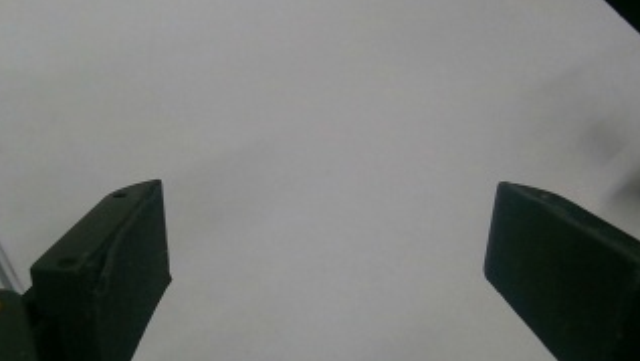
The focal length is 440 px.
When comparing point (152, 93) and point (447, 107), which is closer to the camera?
point (152, 93)

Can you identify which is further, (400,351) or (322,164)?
(322,164)

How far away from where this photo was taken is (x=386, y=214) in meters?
0.251

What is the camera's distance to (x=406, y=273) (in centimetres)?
23.8

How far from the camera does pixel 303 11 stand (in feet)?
1.009

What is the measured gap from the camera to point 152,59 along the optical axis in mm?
241

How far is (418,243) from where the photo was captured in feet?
0.823

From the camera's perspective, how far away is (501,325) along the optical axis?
9.67 inches

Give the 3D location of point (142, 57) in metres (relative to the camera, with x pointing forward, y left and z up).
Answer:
(0.239, 0.099, 0.069)

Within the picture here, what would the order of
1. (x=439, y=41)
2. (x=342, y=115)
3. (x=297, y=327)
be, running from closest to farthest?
1. (x=297, y=327)
2. (x=342, y=115)
3. (x=439, y=41)

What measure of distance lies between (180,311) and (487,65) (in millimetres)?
298

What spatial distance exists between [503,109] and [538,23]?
133 mm

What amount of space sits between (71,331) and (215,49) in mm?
224

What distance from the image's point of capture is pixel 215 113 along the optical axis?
0.786 feet

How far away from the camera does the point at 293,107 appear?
263 millimetres

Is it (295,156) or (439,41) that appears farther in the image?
(439,41)

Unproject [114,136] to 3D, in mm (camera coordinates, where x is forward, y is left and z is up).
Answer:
(211, 102, 22)

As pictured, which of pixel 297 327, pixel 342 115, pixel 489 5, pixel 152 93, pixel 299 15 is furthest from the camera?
pixel 489 5

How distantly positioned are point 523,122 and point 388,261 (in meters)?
0.179

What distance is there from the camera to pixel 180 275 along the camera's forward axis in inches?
7.51

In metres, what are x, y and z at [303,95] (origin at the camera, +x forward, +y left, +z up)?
(0.271, 0.011, 0.052)

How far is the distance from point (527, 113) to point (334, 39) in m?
0.161

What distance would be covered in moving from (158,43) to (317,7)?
0.121 meters
